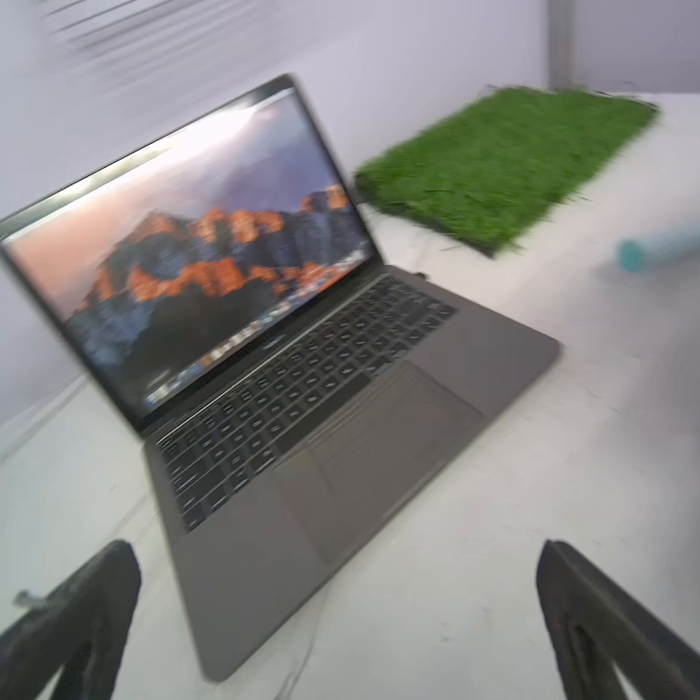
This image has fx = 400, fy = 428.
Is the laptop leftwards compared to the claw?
yes
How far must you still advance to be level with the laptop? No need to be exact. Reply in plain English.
Depth-wise, along the approach, the laptop lies in front of the fingers by 248 mm.
